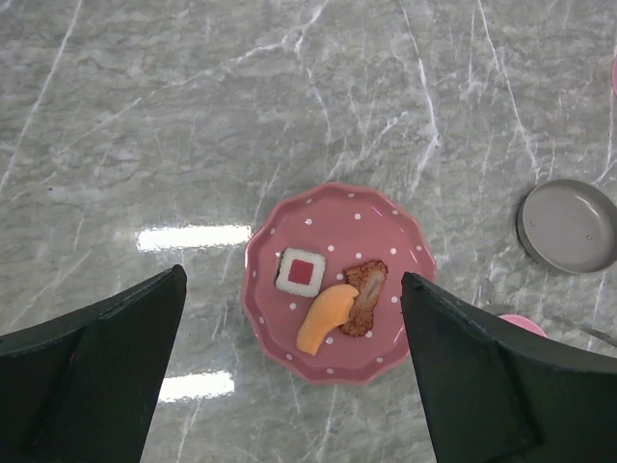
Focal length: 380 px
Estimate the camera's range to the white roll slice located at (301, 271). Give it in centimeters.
35.0 centimeters.
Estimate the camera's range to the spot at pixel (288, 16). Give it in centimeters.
40.5 centimeters.
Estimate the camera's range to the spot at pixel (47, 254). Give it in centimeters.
34.5 centimeters.
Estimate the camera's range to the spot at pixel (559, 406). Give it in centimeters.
5.6 centimeters.
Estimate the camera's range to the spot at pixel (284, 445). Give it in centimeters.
36.9 centimeters.
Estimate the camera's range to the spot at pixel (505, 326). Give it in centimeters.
9.1 centimeters.
